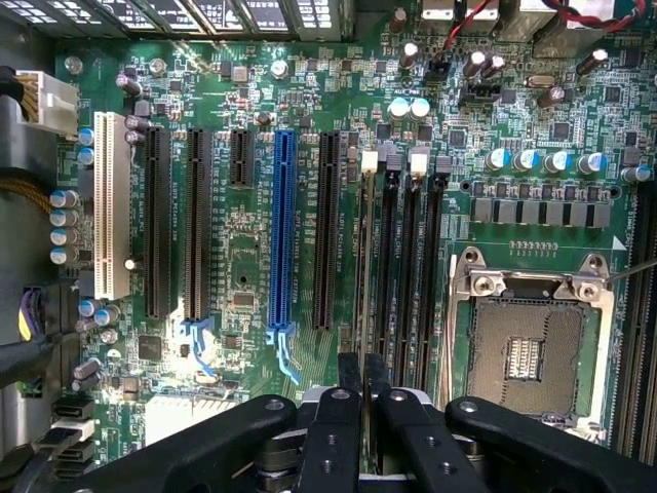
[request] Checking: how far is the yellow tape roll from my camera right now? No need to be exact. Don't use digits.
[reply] no yellow tape roll in this image
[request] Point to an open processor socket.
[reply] x=529, y=349
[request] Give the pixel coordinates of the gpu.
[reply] not in frame
